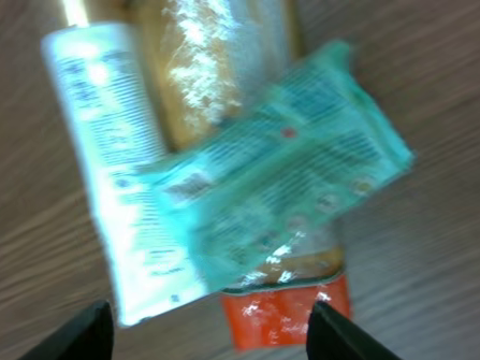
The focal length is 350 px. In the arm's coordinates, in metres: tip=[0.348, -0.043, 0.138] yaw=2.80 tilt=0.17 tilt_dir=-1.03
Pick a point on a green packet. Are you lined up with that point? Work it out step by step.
Green packet: pixel (250, 189)
Where the gripper would land: (231, 204)
Gap right in the picture ≈ 0.010 m
Gap up in the picture ≈ 0.009 m
Picture right, in the arm's axes = (cos(yaw), sin(yaw)) = (cos(2.80), sin(2.80)) = (-0.942, 0.335)
Picture up, in the arm's axes = (-sin(yaw), cos(yaw)) = (-0.335, -0.942)
Move = gap right × picture right + gap up × picture up = 0.010 × (-0.942, 0.335) + 0.009 × (-0.335, -0.942) = (-0.012, -0.005) m
New position = tip + move = (0.348, -0.043) + (-0.012, -0.005) = (0.336, -0.048) m
Length of the move = √((-0.012)² + (-0.005)²) = 0.013 m
Lined up (within 0.02 m)? 0.013 < 0.02, so yes
